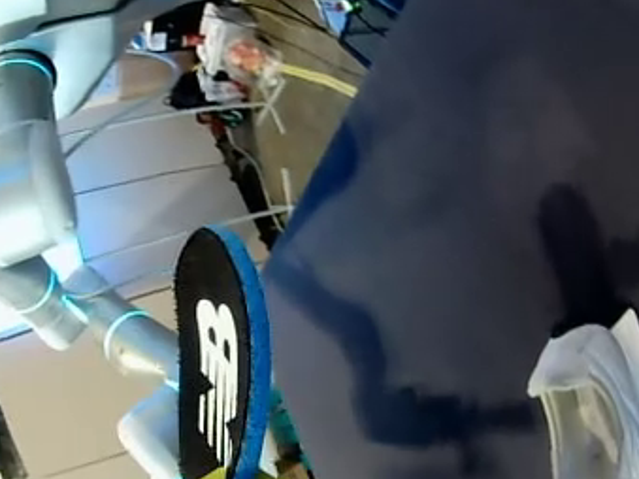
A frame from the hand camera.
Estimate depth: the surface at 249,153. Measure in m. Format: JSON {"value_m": 2.636}
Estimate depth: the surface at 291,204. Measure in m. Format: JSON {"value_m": 2.331}
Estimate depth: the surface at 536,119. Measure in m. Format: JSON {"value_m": 0.323}
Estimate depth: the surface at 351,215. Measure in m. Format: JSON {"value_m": 0.600}
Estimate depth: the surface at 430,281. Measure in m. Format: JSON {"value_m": 0.487}
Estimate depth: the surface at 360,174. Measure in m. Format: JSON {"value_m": 0.560}
